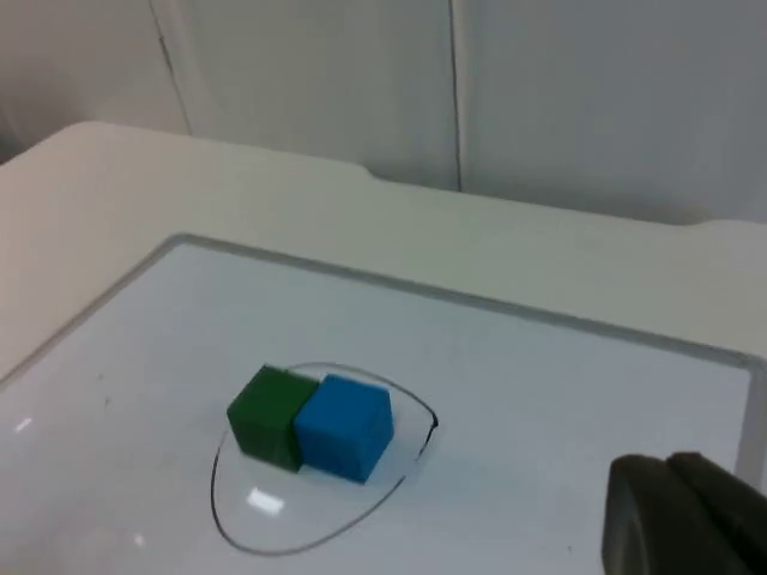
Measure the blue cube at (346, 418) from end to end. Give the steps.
Physical span ≈ 6.5 cm
Edge pixels: (329, 470), (358, 382)
Span in the image = √((358 − 329)² + (470 − 382)²) = 93 px
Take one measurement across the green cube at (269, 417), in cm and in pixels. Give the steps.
Physical span ≈ 6.6 cm
Edge pixels: (257, 458), (284, 370)
Span in the image = √((284 − 257)² + (458 − 370)²) = 92 px
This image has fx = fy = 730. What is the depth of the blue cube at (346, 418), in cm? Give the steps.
Distance = focal length × physical span / span in the image = 730 × 6.5 / 93 = 51.0 cm
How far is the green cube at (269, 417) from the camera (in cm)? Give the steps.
Distance = focal length × physical span / span in the image = 730 × 6.6 / 92 = 52.4 cm
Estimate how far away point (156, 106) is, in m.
1.01
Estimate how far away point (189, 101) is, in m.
0.98
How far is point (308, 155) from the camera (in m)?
0.94
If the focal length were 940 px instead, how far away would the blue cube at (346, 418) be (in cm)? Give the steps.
Distance = focal length × physical span / span in the image = 940 × 6.5 / 93 = 65.7 cm
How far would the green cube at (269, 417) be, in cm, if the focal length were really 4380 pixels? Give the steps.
Distance = focal length × physical span / span in the image = 4380 × 6.6 / 92 = 314.2 cm
